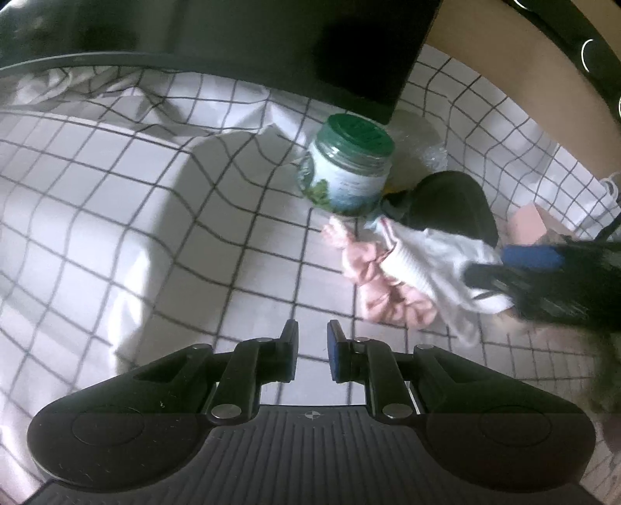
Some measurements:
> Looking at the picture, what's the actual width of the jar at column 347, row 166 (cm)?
~7.5 centimetres
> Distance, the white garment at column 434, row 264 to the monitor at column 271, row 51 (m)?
~0.235 metres
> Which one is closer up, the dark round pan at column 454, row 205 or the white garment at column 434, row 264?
the white garment
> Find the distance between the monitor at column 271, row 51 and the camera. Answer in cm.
~21.0 centimetres
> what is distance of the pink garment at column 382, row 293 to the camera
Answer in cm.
~22.5 centimetres
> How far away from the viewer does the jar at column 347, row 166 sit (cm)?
~22.8 centimetres
